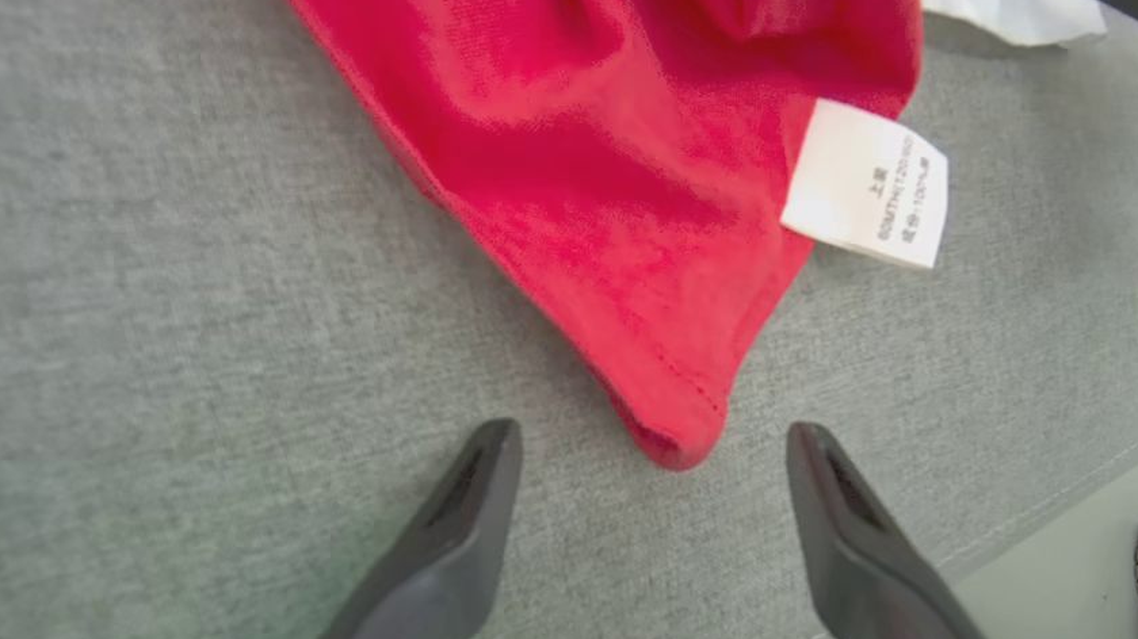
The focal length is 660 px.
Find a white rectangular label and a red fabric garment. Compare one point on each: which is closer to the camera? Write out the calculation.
White rectangular label: at (869, 184), depth ≈ 13.2 cm
Red fabric garment: at (607, 131), depth ≈ 10.6 cm
Depths: 10.6 < 13.2
Closer to the camera: red fabric garment
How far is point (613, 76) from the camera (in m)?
0.105
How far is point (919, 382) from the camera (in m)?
0.163
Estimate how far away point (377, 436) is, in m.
0.098
